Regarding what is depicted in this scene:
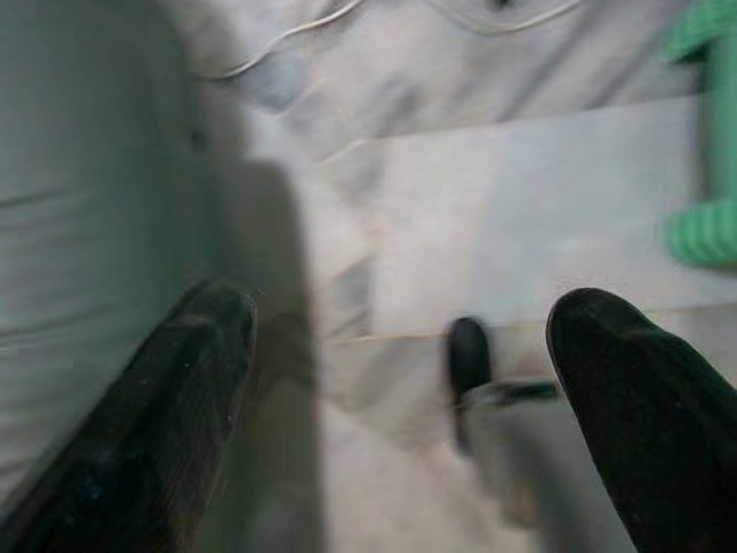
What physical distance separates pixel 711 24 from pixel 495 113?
266 mm

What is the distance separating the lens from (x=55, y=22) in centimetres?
33.6

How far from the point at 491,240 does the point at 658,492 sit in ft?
2.065

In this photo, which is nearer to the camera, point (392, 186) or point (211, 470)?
point (211, 470)

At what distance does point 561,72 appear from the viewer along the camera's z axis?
2.184ft

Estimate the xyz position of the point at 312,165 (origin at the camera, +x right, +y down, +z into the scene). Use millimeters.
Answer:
(-85, -170, 716)

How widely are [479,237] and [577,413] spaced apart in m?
0.605

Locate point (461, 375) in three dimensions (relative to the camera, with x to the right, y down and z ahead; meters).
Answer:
(0.128, 0.136, 0.655)

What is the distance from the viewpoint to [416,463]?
2.273 feet

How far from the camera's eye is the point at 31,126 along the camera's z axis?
0.314 meters

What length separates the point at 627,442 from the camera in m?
0.075

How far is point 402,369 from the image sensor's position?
0.695 metres

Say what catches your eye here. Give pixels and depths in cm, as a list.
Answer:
- floor (507, 207): 67.5 cm

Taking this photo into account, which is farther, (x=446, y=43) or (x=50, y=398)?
(x=446, y=43)

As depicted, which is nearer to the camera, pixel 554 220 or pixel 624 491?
pixel 624 491

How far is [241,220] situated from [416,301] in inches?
11.83

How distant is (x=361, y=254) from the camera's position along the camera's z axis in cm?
70.4

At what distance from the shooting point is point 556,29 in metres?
0.666
